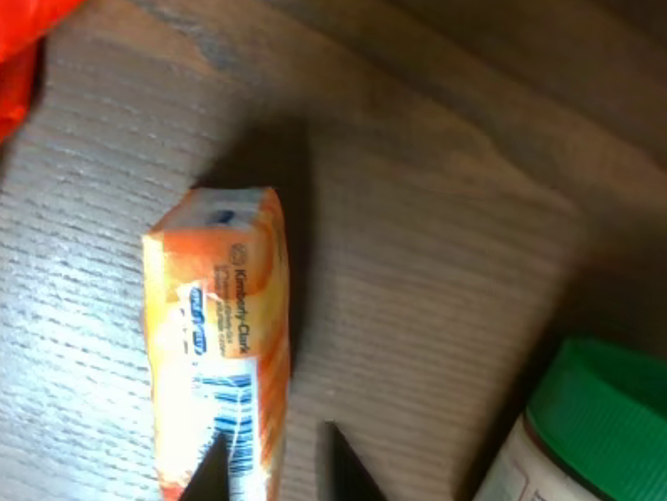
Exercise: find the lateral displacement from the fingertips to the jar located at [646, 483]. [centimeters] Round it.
right: 8 cm

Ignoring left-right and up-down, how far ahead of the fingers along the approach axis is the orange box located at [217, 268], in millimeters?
approx. 22 mm

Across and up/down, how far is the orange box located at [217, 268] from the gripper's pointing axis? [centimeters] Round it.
left: 1 cm / up: 3 cm

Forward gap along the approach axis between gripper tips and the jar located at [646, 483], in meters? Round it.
approx. 0.02 m

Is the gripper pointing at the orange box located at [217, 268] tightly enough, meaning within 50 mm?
yes

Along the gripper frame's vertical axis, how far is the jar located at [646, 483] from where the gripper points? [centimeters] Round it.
down: 2 cm

